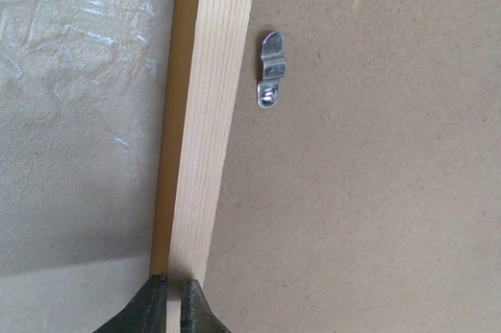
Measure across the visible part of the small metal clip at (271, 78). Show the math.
True size ≈ 2.3 cm
Endpoints: (268, 106), (276, 32)
Size in the image = √((276 - 268)² + (106 - 32)²) = 74 px
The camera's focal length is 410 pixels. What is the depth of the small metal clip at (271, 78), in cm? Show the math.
Depth = focal length × true size / size in the image = 410 × 2.3 / 74 = 12.7 cm
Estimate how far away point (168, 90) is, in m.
0.127
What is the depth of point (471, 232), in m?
0.219
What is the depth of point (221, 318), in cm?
18.8
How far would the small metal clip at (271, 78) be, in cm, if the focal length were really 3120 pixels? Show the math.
Depth = focal length × true size / size in the image = 3120 × 2.3 / 74 = 97.0 cm
